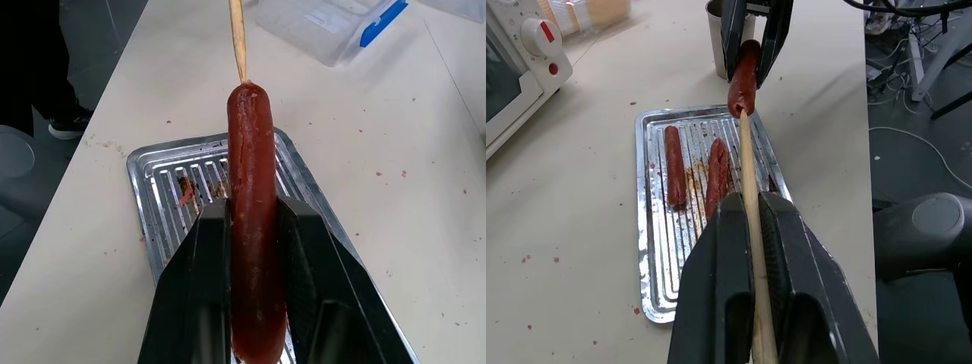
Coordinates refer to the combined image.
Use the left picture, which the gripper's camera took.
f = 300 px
Range to the sausage at (254, 249)?
Answer:
83 millimeters
In this picture, how far from the camera is the point at (372, 146)?
Answer:
295 millimeters
Depth-wise, how much farther is the point at (428, 94) than the point at (469, 162)?
Answer:
59 millimeters
So how far is the sausage at (254, 249) from the point at (192, 47)?
Answer:
313 millimeters
Looking at this photo, what's the depth of the point at (130, 308)?
Answer:
185 millimeters
